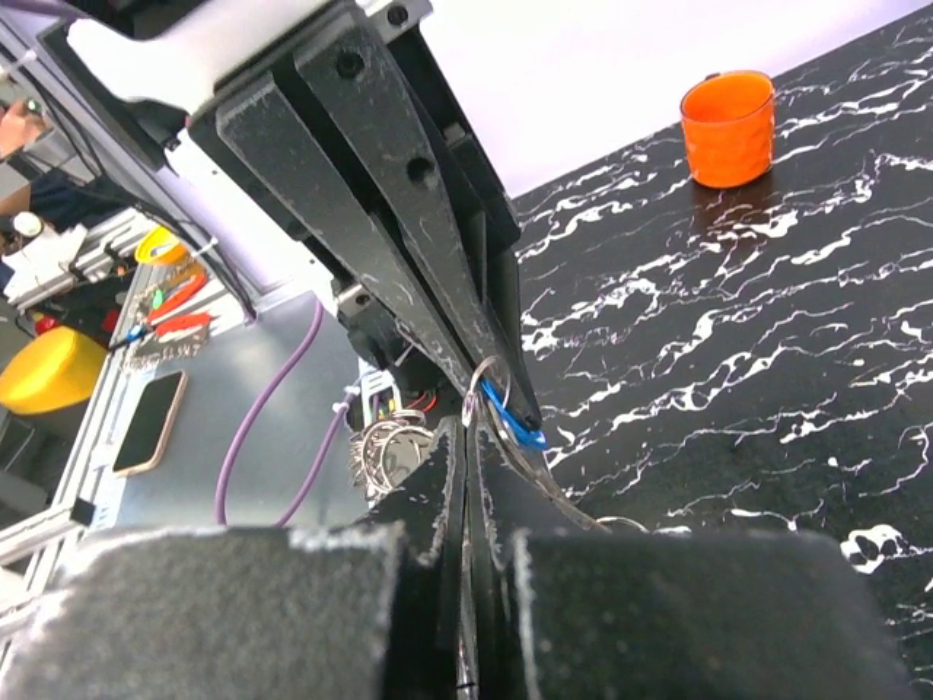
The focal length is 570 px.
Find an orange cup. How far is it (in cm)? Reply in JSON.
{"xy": [726, 113], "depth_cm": 59.9}
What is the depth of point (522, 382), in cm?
17.0
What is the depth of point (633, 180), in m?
0.68
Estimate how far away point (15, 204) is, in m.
1.12
